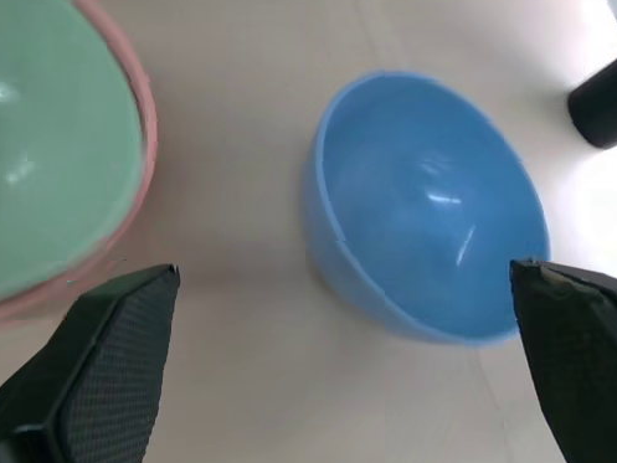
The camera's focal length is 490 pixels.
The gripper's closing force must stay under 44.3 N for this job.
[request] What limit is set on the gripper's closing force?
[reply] Under 44.3 N
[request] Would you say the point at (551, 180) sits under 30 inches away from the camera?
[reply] yes
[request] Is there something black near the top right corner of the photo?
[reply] Yes, a black object is partly in view there.
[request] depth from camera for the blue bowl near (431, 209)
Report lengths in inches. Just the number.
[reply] 11.1
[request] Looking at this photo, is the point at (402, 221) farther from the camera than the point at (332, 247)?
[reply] yes
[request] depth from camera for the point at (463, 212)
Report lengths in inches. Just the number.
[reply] 11.2
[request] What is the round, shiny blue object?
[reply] A blue bowl
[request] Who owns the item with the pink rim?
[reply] I can't tell from the photo who owns it.
